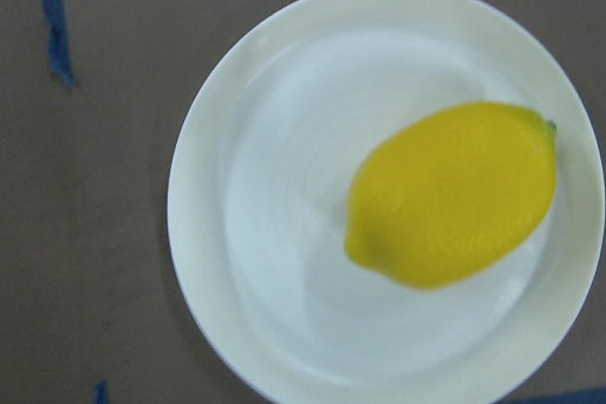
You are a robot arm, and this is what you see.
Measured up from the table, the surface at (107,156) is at 0 mm.
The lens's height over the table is 248 mm.
